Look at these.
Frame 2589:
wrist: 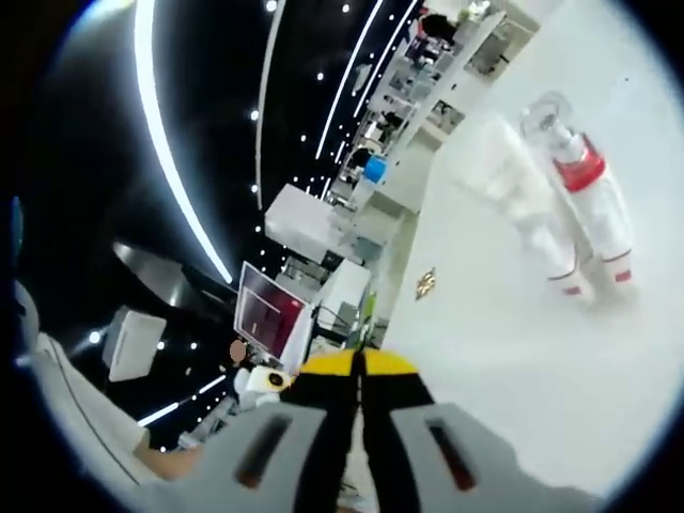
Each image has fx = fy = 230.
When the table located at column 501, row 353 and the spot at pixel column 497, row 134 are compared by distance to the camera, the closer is the spot at pixel column 497, row 134.
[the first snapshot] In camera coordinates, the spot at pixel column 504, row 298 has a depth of 0.24 m.
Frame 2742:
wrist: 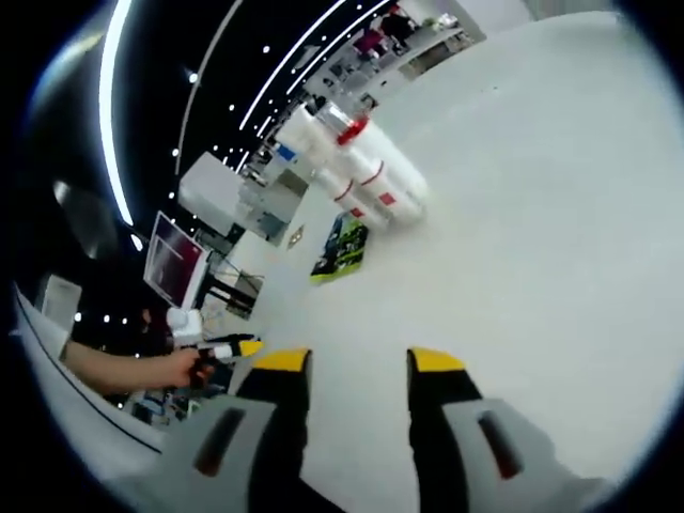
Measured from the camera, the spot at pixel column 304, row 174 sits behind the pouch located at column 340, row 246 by 2.60 m.
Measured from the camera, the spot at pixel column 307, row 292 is 0.37 m away.
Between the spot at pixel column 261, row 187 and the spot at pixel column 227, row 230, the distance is 1.37 m.
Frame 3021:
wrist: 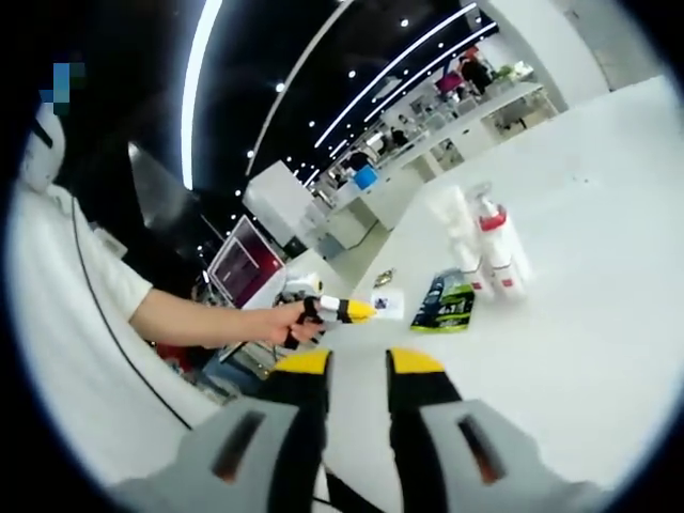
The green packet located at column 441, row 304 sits 0.38 m from the camera.
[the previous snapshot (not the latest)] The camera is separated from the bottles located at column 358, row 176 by 0.22 m.
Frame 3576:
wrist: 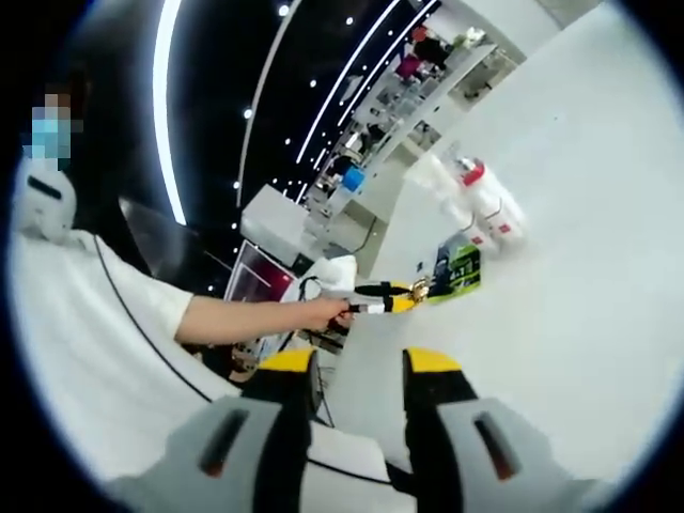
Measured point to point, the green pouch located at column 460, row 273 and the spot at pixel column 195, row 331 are 0.47 m apart.
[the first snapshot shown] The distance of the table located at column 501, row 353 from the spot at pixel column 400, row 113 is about 5.63 m.
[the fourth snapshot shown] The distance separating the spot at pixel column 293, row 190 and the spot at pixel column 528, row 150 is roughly 5.56 m.
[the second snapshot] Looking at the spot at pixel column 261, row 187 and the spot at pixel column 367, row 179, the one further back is the spot at pixel column 261, row 187.
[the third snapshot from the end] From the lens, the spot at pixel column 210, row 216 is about 3.99 m away.
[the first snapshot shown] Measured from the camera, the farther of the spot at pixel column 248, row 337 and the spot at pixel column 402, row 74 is the spot at pixel column 402, row 74.
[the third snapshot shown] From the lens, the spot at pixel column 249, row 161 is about 3.92 m away.
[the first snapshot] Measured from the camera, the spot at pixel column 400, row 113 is 4.60 m away.
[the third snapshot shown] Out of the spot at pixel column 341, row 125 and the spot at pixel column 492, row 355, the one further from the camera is the spot at pixel column 341, row 125.
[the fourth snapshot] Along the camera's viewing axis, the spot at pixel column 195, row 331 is 0.29 m out.
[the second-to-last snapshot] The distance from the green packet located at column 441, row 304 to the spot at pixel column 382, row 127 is 5.69 m.
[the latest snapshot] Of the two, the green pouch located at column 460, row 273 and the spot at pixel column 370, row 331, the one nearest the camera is the green pouch located at column 460, row 273.
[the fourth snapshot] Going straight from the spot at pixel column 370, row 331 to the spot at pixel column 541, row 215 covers 0.45 m.
